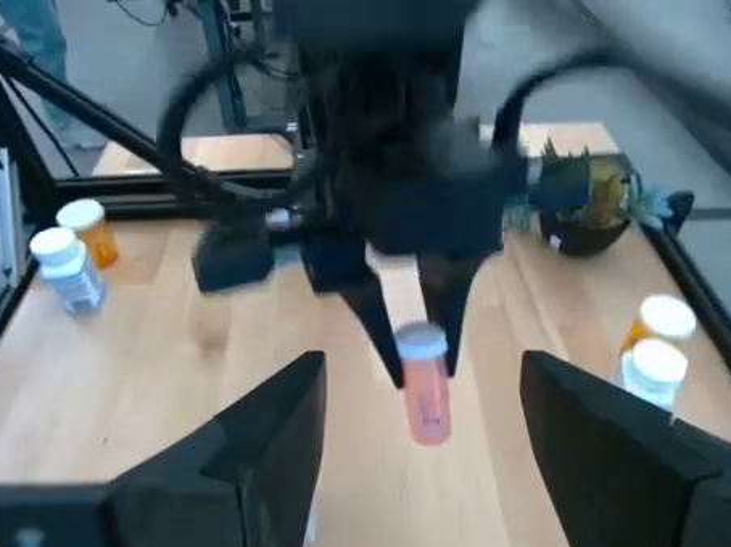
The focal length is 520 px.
To move the view from the orange bottle at pixel column 419, row 337 over to the cap at pixel column 667, row 316, should the camera pan left or right?
1. left
2. right
2.
Suppose the cap at pixel column 667, row 316 gets flicked horizontally so it leaves the picture as soon as possible. Does it go left or right?
1. right
2. left
1.
If a function returns true when its first argument is nearer the camera, does `check(the orange bottle at pixel column 419, row 337, the cap at pixel column 667, row 316)` return true?
1. yes
2. no
1.
Would `dist(the orange bottle at pixel column 419, row 337) > dist(the cap at pixel column 667, row 316)` evaluate to true, with dist measured from the camera?
1. no
2. yes
1.
